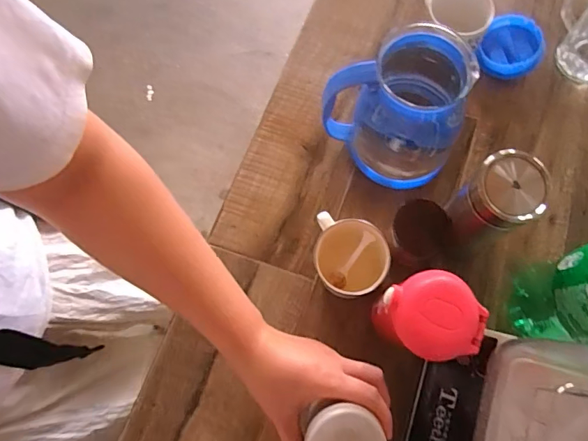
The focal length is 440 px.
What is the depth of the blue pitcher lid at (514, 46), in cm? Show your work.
Opposite edges: (475, 49), (545, 49)
Actual size ≈ 10.7 cm
Size in the image = 545 − 475 = 70 px
Distance from the camera = focal length × actual size ÷ size in the image = 440 × 10.7 ÷ 70 = 67.3 cm
